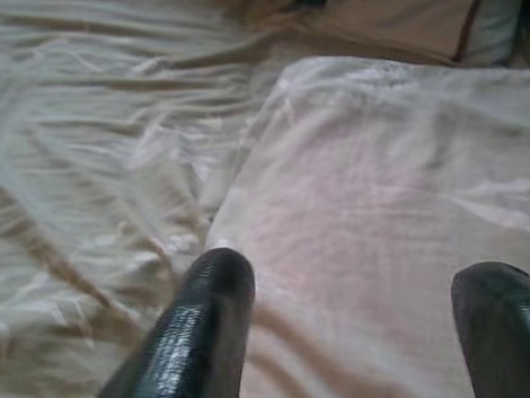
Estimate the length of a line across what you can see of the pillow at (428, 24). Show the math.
Physical size ≈ 30.2 cm
Endpoints: (318, 24), (517, 24)
Apparent size = 517 − 318 = 199 px
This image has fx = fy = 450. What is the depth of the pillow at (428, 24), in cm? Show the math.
Distance from the camera = focal length × physical size / apparent size = 450 × 30.2 / 199 = 68.3 cm
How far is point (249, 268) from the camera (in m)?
0.104
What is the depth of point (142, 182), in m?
0.445
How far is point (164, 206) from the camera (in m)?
0.424
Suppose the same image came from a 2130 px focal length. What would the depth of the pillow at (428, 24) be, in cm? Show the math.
Distance from the camera = focal length × physical size / apparent size = 2130 × 30.2 / 199 = 323.2 cm
